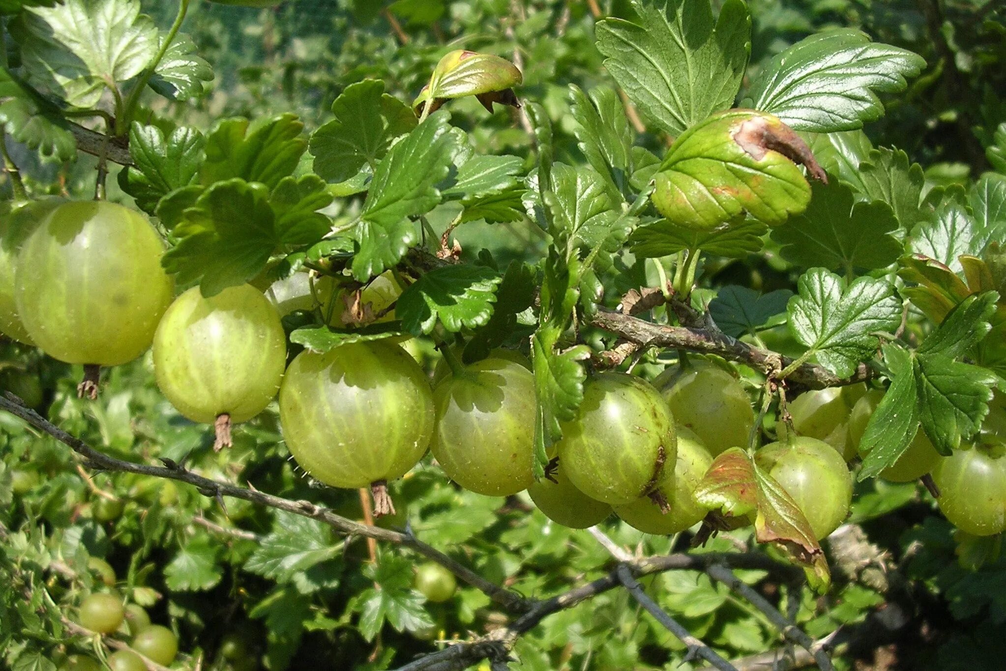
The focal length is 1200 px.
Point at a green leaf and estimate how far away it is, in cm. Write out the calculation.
Pixel: (832, 80)
Endpoints: (741, 103), (925, 60)
Apparent span = √((925 − 741)² + (103 − 60)²) = 189 px
Physical span ≈ 2.8 cm
Depth = focal length × physical span ÷ apparent span = 1200 × 2.8 ÷ 189 = 17.8 cm
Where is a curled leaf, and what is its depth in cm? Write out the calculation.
Pixel: (735, 172)
Endpoints: (657, 186), (812, 158)
Apparent span = √((812 − 657)² + (186 − 158)²) = 158 px
Physical span ≈ 2.0 cm
Depth = focal length × physical span ÷ apparent span = 1200 × 2.0 ÷ 158 = 15.2 cm
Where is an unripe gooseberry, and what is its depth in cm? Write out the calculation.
Pixel: (356, 415)
Endpoints: (286, 373), (423, 454)
Apparent span = √((423 − 286)² + (454 − 373)²) = 159 px
Physical span ≈ 2.1 cm
Depth = focal length × physical span ÷ apparent span = 1200 × 2.1 ÷ 159 = 15.8 cm
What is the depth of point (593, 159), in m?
0.173
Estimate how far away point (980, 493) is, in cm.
18.4
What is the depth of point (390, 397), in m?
0.159
